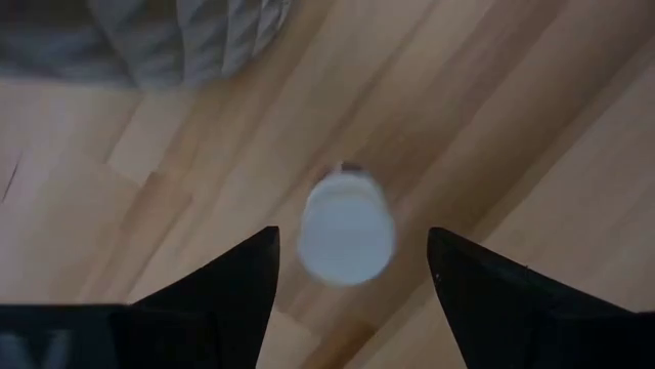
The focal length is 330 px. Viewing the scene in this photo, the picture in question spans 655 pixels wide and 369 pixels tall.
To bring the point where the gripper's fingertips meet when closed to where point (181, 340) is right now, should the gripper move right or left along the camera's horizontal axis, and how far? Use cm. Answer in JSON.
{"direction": "left", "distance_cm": 3.1}

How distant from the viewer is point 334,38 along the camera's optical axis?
16.2 cm

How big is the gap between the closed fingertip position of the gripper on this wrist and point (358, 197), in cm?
1.6

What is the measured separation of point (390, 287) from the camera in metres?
0.194

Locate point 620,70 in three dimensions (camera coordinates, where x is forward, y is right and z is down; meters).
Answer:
(0.161, 0.143, -0.058)

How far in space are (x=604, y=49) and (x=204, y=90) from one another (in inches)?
7.82

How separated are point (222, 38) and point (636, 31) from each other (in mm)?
190

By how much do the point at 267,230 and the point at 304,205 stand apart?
82 millimetres

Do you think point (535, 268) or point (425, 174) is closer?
point (535, 268)

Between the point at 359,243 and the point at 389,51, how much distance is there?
0.101 m

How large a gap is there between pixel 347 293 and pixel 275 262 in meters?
0.109

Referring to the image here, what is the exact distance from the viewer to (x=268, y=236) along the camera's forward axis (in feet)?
0.313

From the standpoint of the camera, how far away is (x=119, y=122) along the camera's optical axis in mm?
174

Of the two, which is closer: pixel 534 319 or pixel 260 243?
pixel 534 319

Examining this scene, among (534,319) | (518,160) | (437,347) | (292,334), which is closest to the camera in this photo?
(534,319)

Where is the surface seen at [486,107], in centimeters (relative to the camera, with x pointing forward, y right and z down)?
(16.8, 8.0, -4.1)

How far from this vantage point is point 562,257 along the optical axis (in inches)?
5.51

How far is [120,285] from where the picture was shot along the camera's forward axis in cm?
19.8

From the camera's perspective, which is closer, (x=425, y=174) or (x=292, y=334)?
(x=425, y=174)

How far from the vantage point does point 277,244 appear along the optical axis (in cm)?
10.2

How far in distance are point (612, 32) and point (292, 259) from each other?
198mm

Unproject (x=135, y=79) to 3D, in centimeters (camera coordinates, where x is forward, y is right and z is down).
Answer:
(10.8, -6.4, -3.6)

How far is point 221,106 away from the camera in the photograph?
171mm

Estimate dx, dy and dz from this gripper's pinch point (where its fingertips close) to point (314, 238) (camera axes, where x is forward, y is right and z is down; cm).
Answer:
(0.5, -1.5, -0.2)

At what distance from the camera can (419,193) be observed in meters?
0.180

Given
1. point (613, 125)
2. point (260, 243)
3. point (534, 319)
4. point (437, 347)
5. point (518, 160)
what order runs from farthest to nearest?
point (518, 160) > point (437, 347) > point (613, 125) > point (260, 243) > point (534, 319)

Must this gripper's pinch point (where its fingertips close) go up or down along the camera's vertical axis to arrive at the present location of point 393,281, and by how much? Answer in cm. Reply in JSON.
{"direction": "down", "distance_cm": 3.5}
